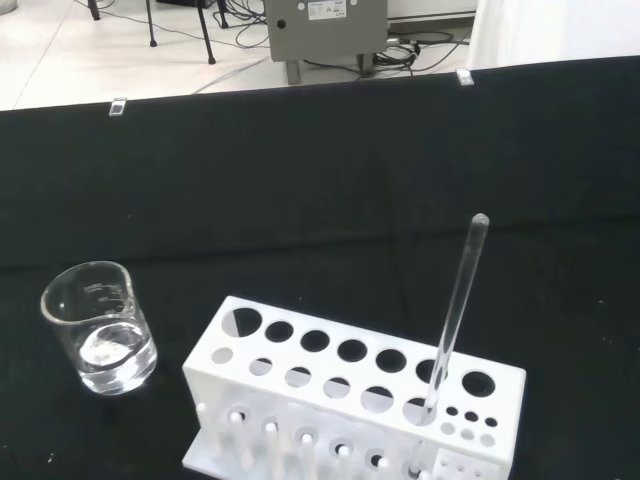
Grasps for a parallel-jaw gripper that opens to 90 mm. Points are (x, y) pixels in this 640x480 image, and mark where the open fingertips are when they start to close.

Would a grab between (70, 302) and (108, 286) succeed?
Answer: No

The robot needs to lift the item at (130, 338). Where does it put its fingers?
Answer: [[40, 340], [149, 290]]

